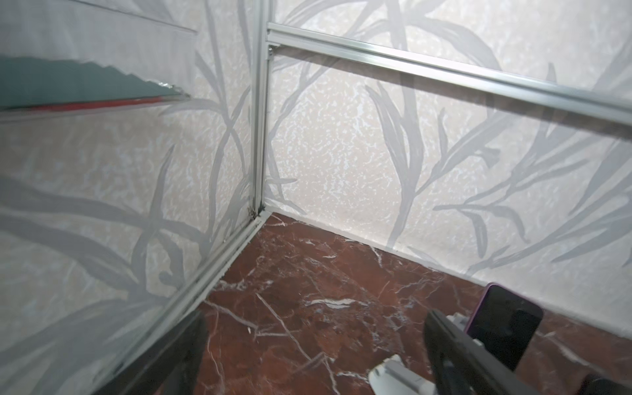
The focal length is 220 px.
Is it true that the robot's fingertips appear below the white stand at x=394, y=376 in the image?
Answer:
no
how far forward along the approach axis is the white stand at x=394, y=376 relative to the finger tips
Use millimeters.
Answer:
~109 mm
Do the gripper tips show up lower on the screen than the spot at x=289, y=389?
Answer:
no
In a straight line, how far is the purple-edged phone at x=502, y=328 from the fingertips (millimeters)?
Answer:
~377 mm
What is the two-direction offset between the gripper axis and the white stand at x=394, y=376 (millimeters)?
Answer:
113 mm to the right; 261 mm down
